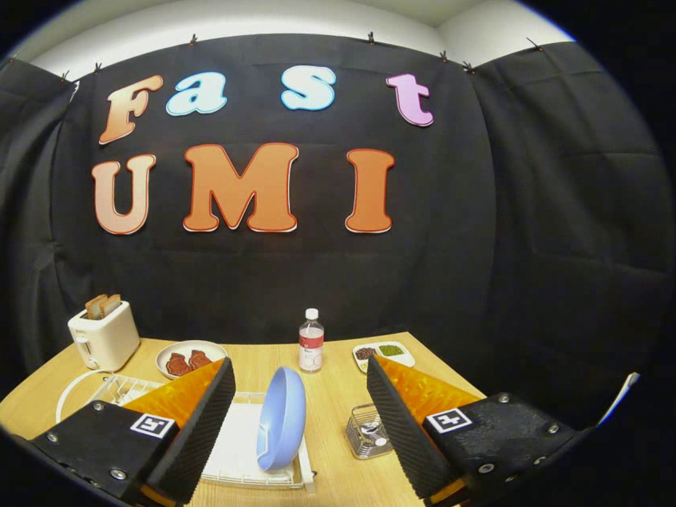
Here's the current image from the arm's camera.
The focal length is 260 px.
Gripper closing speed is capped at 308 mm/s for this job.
Determine whether the spot at (423,287) is positioned farther from the camera than the spot at (298,226). Yes or no?
yes
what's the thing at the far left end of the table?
A white toaster with bread slices
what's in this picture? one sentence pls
A fisheye view of a wooden table with a toaster, plates of food, a bottle and a dish rack holding a blue bowl, with gripper fingers in front and a black curtain with colorful letters behind.
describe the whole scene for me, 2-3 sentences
Two dark gripper fingers with orange inner parts and square markers reach in over a light wooden table. On the table are a toaster with bread, a plate of dark reddish-brown food, a bottle with a white cap, a divided white dish of food, a small wire basket and a white rack with a blue bowl standing in it. Behind it hangs a black curtain with large letters spelling "Fast UMI".
Work out how far the white toaster located at (104,335) is from the camera's viewpoint. Use a full sentence.
The z-distance from the camera to the white toaster located at (104,335) is 383 millimetres.
Let me check the distance from the white toaster located at (104,335) to the spot at (307,242). Use a full sentence.
The direct distance between the white toaster located at (104,335) and the spot at (307,242) works out to 627 millimetres.
I'd like the distance from the camera to the spot at (307,242). Use a full sentence.
In camera coordinates, the spot at (307,242) has a depth of 762 millimetres.
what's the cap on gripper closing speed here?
The gripper closing speed is capped at 308 mm/s.
